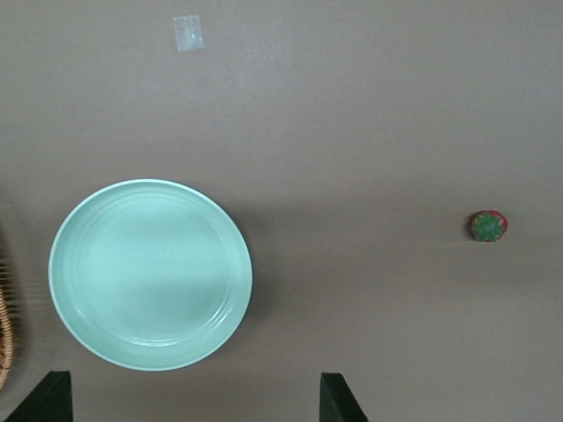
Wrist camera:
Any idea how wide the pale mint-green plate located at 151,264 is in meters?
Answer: 0.197 m
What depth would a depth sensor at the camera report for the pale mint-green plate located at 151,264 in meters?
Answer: 0.430 m
